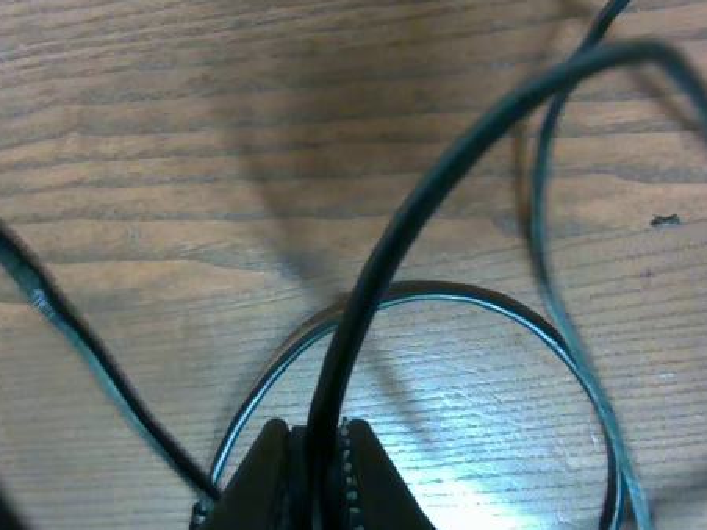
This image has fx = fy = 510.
- is the spot at 635,501 closer than 300 mm to the camera
= yes
- So how far is the spot at 430,516 from the spot at 524,377? Give it in mm.
= 63
- Straight-line distance, the spot at 71,172 to the spot at 692,210? Give it in mm.
= 226
- the spot at 63,197 further than 390 mm from cam
= no
- Depth estimate for the spot at 524,377, please. Give it in mm.
= 186
- From where this photo was taken, how far away is the spot at 71,172? Give it in mm.
= 190
